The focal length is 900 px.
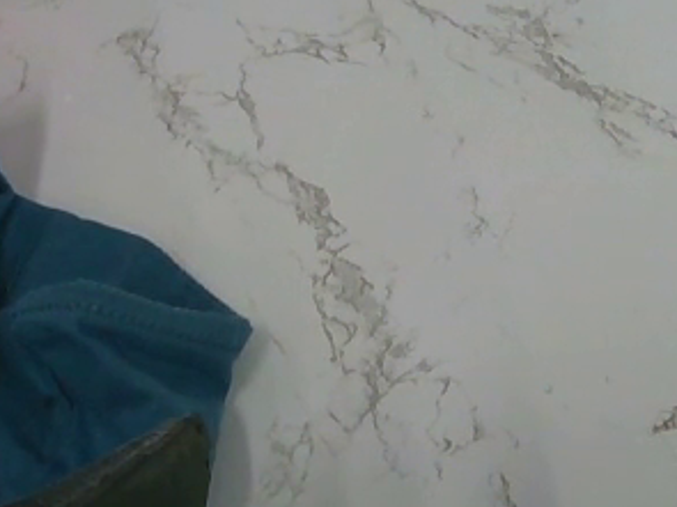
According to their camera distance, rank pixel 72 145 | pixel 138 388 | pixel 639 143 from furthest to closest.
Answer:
1. pixel 72 145
2. pixel 639 143
3. pixel 138 388

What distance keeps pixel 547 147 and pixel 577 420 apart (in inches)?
3.60

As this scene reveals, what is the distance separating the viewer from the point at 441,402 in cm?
23.2

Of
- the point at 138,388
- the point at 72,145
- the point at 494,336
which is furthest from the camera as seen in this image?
the point at 72,145

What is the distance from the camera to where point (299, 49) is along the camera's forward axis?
0.312 m

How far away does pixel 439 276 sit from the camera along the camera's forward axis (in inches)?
9.98

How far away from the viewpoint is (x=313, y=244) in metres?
0.266

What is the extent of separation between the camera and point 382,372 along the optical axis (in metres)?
0.239

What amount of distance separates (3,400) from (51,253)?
0.047m

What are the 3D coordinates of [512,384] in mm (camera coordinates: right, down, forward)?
(46, 34, 231)

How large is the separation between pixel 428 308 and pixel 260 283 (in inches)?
1.91

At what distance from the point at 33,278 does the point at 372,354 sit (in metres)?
0.093

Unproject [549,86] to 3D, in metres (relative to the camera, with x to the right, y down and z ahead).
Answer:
(0.068, -0.054, 0.289)

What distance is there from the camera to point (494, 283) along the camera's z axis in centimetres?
25.0

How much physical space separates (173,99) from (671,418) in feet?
0.611

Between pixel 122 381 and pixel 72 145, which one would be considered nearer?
pixel 122 381

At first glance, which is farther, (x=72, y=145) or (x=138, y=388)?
(x=72, y=145)

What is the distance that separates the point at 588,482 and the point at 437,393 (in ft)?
0.149

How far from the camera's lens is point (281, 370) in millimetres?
244

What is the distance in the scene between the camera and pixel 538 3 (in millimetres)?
311

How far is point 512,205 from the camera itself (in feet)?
0.866

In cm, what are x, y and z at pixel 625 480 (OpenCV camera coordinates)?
(7.0, 5.6, 21.2)
